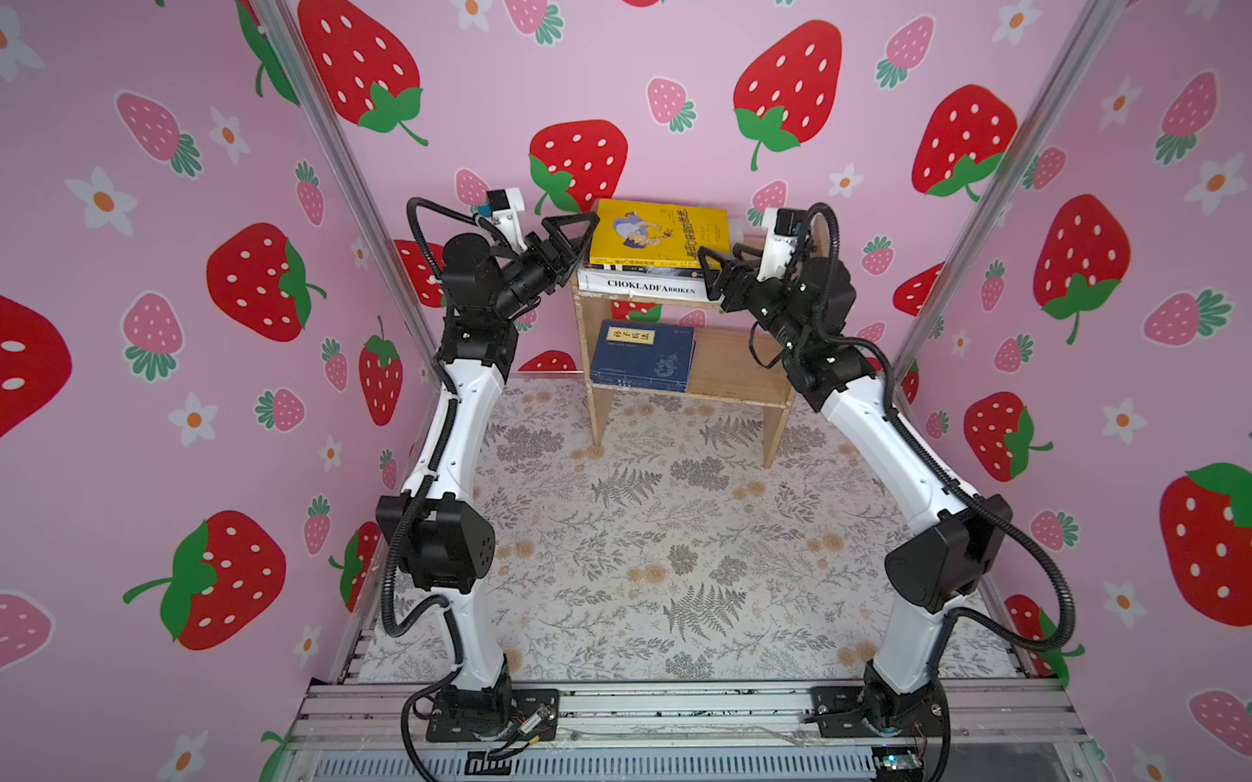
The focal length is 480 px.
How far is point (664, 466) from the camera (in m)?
1.07
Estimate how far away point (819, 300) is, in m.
0.55
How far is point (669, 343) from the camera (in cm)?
92.3
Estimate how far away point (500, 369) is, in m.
0.60
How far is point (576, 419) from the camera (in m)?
1.15
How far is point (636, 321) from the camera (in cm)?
115.7
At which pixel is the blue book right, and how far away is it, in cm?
(653, 356), 91.4 cm
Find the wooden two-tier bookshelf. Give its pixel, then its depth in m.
(733, 371), 0.950 m
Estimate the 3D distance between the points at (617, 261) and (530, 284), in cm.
14.3
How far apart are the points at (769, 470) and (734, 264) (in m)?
0.56
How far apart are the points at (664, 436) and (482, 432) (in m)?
0.59
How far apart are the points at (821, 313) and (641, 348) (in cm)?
43.0
